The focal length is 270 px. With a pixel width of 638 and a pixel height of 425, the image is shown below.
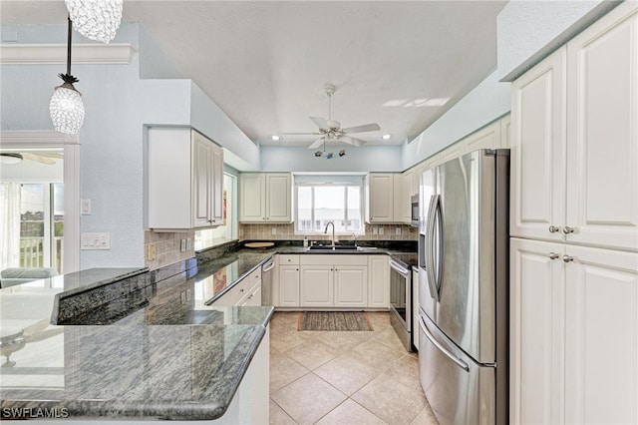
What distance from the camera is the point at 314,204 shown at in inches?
197

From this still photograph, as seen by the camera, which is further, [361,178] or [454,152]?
[361,178]

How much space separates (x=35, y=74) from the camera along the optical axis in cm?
186

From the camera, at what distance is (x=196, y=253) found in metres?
3.06

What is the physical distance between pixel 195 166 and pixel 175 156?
15cm

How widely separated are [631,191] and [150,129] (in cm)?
255

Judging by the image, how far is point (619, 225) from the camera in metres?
0.93

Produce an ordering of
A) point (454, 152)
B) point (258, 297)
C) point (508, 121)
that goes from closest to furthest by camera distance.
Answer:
point (508, 121)
point (454, 152)
point (258, 297)

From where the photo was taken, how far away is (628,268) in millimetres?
899

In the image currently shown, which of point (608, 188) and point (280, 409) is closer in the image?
point (608, 188)

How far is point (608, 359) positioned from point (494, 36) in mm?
1965

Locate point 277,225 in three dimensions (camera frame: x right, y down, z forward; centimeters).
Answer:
(-73, 24, 481)

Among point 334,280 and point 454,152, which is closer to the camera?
point 454,152

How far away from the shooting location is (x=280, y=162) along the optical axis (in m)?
4.58

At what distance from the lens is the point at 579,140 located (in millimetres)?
1062

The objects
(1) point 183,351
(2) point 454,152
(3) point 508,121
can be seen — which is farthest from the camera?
(2) point 454,152

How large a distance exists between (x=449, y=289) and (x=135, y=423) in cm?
167

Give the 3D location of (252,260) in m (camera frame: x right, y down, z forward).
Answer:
(-0.79, 0.58, 3.28)

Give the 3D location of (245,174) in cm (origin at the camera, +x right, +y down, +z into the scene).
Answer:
(-120, -63, 448)

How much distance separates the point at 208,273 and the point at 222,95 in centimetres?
178

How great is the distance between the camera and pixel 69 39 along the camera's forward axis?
134 centimetres

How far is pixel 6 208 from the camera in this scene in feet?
13.9

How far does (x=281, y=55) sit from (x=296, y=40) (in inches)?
8.4
